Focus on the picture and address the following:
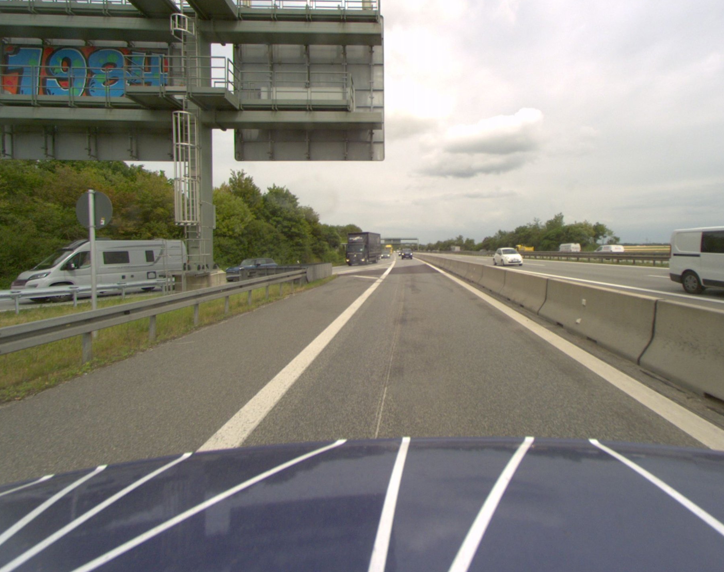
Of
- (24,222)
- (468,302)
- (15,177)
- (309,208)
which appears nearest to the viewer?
(468,302)

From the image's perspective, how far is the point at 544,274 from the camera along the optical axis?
19443 mm

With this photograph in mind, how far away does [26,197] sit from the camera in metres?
25.6

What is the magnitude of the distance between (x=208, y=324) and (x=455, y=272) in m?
15.3

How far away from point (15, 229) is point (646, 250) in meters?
30.8

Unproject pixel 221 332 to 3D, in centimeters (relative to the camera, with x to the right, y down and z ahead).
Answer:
(-292, 96, 827)

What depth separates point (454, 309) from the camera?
9.78 metres

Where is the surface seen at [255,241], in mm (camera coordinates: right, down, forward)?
(-9746, -4248, 35415)

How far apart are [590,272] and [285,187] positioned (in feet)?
108

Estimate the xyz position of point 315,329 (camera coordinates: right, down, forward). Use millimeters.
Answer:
(-951, 905, 8111)

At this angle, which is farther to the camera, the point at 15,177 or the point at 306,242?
the point at 306,242

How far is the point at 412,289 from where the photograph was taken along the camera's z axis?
14.9m

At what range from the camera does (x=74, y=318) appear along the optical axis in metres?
11.2

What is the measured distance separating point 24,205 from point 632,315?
101ft

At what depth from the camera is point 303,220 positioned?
4222cm

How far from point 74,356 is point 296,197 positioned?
3777 centimetres

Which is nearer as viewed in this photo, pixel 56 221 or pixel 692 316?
pixel 692 316

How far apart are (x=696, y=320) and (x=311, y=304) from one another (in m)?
9.68

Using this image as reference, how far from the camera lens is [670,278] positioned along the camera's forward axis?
33.6ft

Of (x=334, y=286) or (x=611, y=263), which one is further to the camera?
(x=611, y=263)

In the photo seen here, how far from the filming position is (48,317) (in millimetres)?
11984

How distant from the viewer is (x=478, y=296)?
12.2 m

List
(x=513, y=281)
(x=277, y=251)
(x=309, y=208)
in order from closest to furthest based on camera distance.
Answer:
1. (x=513, y=281)
2. (x=277, y=251)
3. (x=309, y=208)
